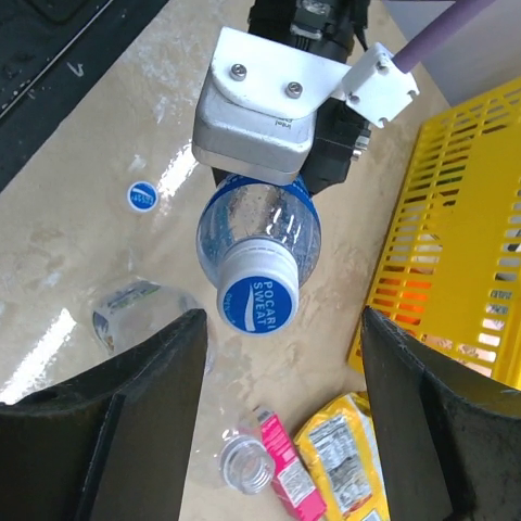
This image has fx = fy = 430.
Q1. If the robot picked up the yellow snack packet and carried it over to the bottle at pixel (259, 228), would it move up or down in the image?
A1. Up.

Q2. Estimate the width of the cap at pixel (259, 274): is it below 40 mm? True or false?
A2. True.

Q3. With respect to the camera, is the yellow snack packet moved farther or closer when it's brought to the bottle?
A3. Closer.

